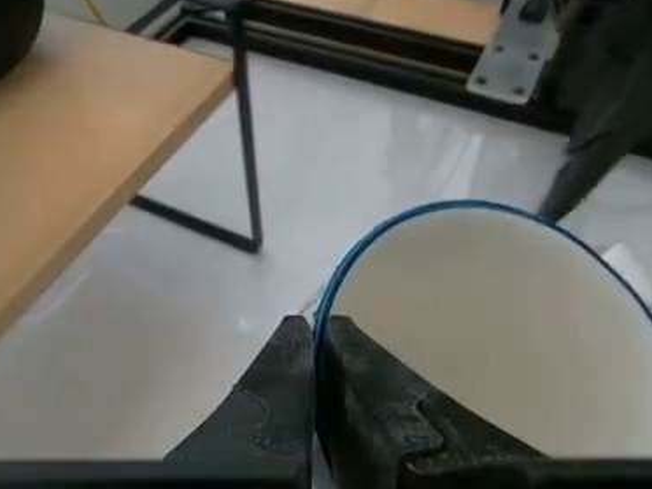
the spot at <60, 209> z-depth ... 21.9 centimetres.
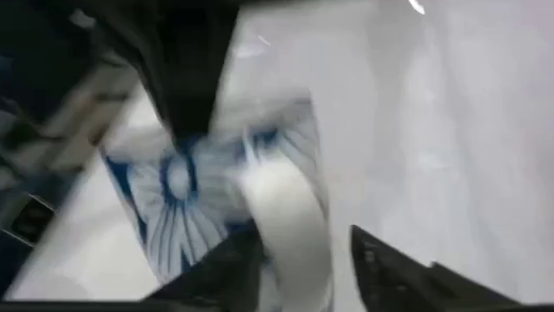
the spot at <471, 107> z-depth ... 30.6 centimetres.
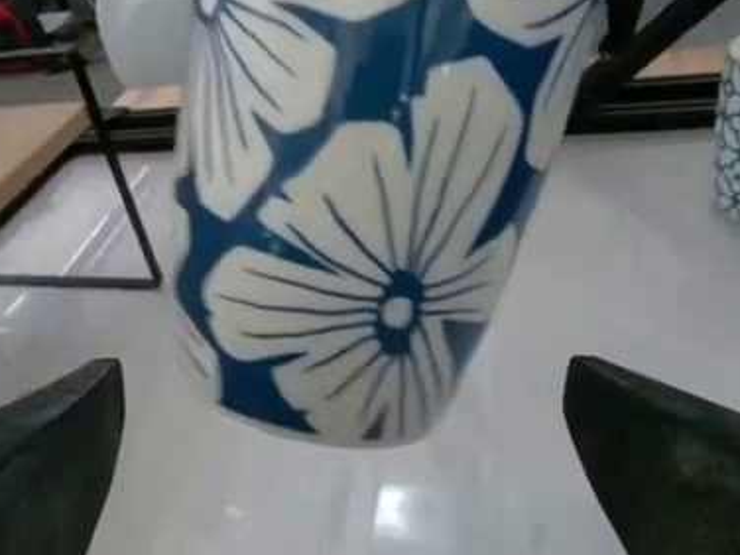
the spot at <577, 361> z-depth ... 11.1 centimetres.
